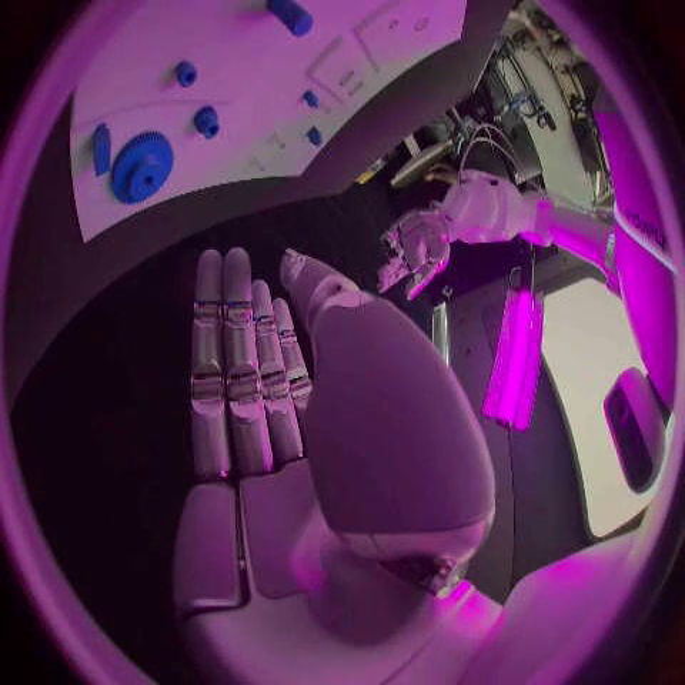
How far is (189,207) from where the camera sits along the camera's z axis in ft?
0.665

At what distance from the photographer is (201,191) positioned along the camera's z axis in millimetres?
199

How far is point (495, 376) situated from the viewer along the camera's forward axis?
413mm

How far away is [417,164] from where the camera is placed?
1192mm

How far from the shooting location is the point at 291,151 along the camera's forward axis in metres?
0.266

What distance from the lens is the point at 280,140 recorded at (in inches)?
8.62

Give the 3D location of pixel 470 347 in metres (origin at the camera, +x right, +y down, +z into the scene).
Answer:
(1.510, 0.045, 1.873)

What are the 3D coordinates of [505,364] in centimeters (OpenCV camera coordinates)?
(45.9, 4.8, 40.1)

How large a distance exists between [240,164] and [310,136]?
0.121 meters

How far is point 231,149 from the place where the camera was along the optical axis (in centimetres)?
17.1

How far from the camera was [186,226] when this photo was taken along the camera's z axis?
22.9cm

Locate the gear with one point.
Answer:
(141, 167)
